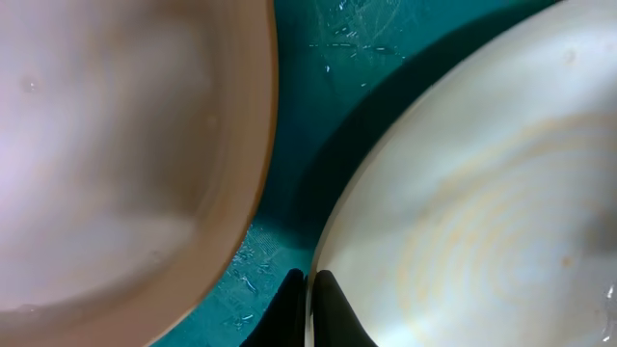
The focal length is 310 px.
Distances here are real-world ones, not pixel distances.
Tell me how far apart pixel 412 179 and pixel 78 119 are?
97 millimetres

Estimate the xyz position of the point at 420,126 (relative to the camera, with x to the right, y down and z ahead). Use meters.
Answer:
(0.033, -0.014, 0.092)

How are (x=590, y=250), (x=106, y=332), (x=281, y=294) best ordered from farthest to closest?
(x=590, y=250)
(x=106, y=332)
(x=281, y=294)

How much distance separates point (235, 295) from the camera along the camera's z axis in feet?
0.37

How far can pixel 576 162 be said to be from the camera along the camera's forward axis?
104mm

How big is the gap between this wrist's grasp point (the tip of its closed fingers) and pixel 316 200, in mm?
26

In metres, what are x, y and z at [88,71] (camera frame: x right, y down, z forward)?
(-0.057, -0.027, 0.080)

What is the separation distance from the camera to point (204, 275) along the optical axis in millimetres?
94

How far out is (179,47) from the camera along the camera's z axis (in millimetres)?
81

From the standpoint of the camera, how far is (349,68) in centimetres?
8.8

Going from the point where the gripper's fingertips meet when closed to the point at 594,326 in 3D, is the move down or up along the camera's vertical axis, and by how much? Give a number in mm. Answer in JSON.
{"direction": "down", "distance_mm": 32}

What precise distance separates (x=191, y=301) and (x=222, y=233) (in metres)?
0.02

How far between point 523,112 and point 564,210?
4.5cm

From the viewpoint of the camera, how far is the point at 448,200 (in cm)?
10.3

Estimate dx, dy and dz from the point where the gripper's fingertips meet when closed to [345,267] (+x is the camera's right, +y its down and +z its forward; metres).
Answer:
(0.013, -0.002, 0.012)

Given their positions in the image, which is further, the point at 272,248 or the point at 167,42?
the point at 272,248

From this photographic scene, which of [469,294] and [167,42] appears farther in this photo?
[469,294]

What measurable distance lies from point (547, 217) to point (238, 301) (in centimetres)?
11.6

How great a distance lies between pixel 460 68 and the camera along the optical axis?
88 mm

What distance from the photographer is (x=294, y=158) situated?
9.7 cm

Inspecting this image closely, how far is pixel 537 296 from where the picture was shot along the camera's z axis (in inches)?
4.93

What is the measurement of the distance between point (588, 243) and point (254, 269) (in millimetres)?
127

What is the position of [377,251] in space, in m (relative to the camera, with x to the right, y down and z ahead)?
(0.023, 0.026, 0.106)

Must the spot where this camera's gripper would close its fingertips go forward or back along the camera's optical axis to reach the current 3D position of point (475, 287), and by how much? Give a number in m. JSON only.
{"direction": "forward", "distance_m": 0.024}

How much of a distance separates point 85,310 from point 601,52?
0.18 meters

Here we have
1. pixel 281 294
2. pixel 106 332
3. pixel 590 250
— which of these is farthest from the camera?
pixel 590 250
